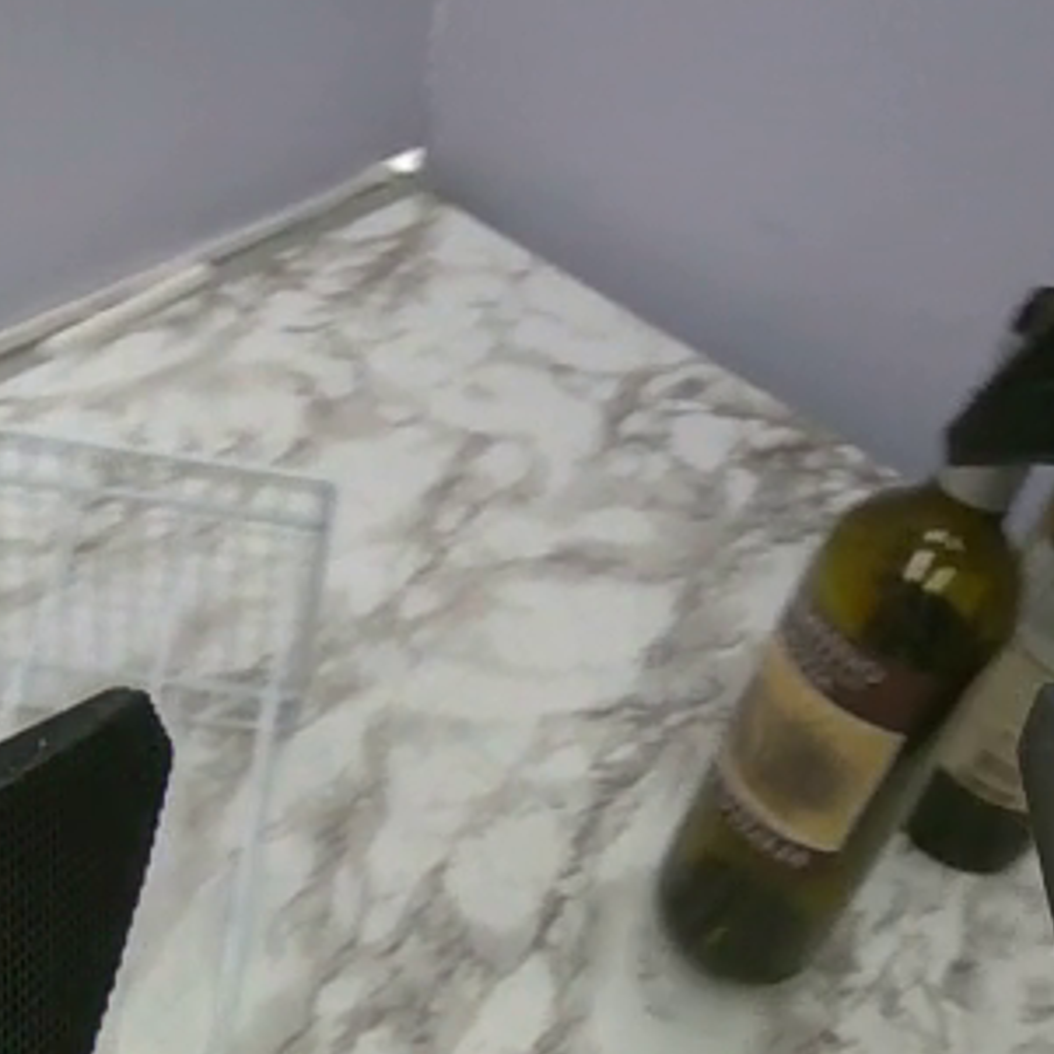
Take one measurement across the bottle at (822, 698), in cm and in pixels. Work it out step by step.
Real size ≈ 5.7 cm
Opposite edges: (759, 664), (907, 744)
Size in the image = √((907 − 759)² + (744 − 664)²) = 168 px
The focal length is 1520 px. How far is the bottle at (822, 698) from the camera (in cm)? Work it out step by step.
Distance = focal length × real size / size in the image = 1520 × 5.7 / 168 = 51.6 cm
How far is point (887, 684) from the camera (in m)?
0.498
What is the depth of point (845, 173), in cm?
89.1
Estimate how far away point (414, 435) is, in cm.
82.0
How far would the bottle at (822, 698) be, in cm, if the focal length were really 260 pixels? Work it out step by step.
Distance = focal length × real size / size in the image = 260 × 5.7 / 168 = 8.8 cm
